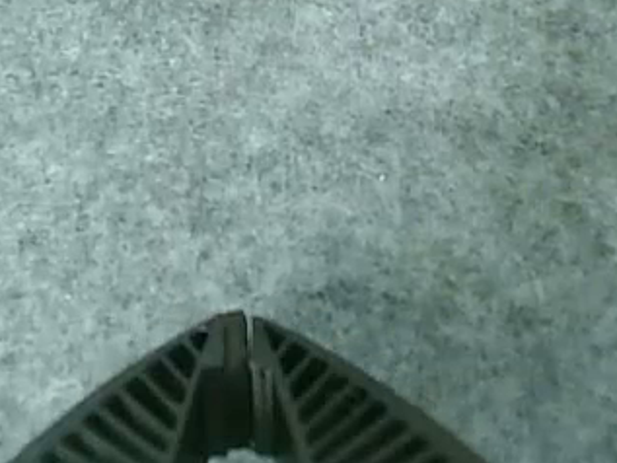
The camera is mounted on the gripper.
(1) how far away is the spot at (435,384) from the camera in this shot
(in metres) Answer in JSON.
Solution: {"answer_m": 0.155}
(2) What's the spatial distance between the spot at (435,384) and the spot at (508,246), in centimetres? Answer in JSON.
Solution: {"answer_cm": 2.9}
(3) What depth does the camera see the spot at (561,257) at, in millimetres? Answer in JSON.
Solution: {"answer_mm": 161}
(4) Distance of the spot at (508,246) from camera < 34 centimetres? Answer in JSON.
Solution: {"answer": true}
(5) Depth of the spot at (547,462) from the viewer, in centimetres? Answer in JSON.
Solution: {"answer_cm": 15.2}
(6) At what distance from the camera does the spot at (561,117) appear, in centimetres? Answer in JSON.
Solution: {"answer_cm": 16.8}
